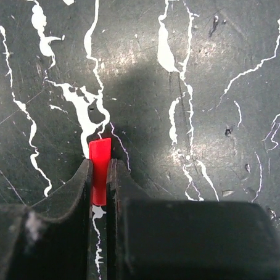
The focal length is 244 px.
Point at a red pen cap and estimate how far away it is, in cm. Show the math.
Location: (99, 150)
Endpoints: (99, 138), (99, 206)
Apparent size = 206 - 138 = 68 px
Actual size: about 4.2 cm
Distance = focal length * actual size / apparent size = 244 * 4.2 / 68 = 15.1 cm
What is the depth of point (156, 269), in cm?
2.9
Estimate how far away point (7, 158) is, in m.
0.158
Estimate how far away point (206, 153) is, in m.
0.148
